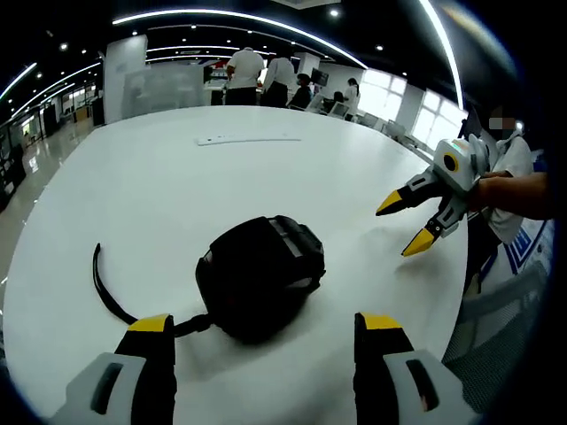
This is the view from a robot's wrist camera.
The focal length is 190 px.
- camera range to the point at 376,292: 7.2 inches
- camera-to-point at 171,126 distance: 19.1 inches
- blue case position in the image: not in view
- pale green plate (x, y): not in frame
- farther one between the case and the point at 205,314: the point at 205,314
